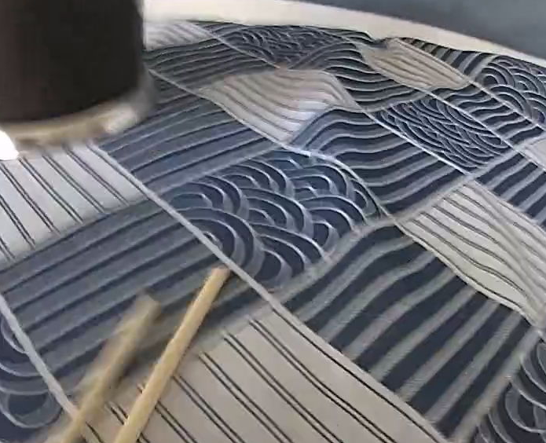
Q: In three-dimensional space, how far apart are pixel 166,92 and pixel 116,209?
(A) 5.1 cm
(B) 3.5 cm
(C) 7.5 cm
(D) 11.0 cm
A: (D) 11.0 cm
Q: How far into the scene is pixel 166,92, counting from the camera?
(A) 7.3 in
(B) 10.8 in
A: (B) 10.8 in
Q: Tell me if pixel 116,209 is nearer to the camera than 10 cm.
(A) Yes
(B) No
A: (B) No
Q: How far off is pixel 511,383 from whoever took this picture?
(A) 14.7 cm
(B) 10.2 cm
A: (A) 14.7 cm
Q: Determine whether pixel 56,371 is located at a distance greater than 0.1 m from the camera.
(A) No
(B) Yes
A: (B) Yes
